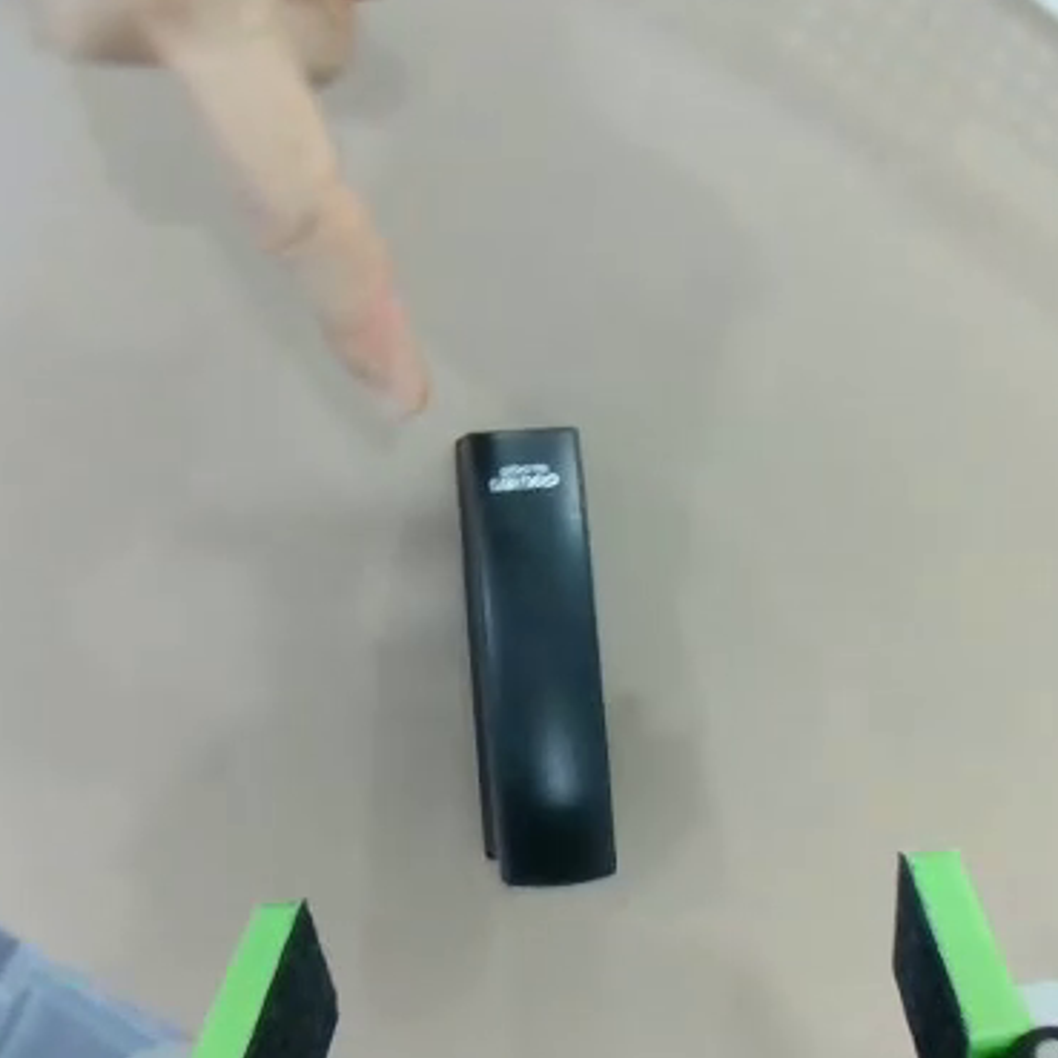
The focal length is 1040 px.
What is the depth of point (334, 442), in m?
0.285
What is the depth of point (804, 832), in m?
0.303
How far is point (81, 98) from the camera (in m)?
0.270
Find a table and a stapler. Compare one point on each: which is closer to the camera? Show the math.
Table: at (961, 483), depth ≈ 29.7 cm
Stapler: at (540, 660), depth ≈ 24.6 cm
Depths: 24.6 < 29.7
Closer to the camera: stapler
